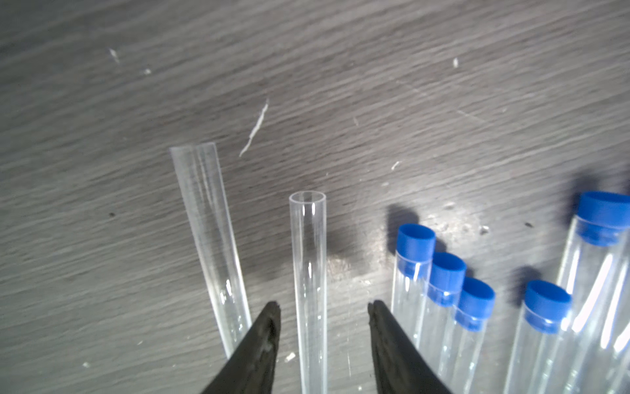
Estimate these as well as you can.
### Next target the uncapped test tube at (309, 255): what gripper-frame move gets the fingertips there? Answer in inches.
Looks like 0.2 inches to the left, 0.6 inches up and 0.7 inches forward.

